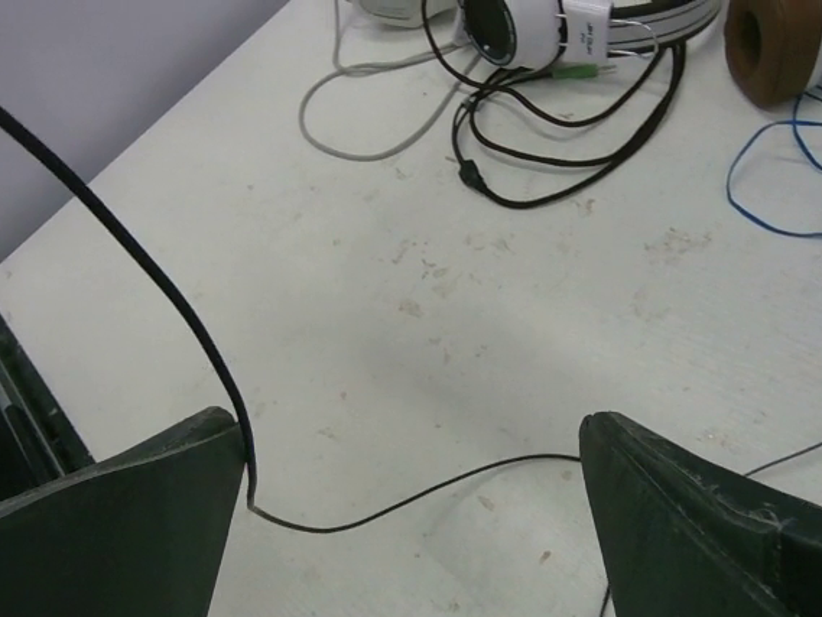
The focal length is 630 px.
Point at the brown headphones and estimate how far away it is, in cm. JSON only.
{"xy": [782, 32], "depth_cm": 36.1}
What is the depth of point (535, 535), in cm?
31.6
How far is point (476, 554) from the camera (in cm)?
32.2
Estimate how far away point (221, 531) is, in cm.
13.5
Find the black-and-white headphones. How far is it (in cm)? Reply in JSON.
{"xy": [523, 32], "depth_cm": 44.8}
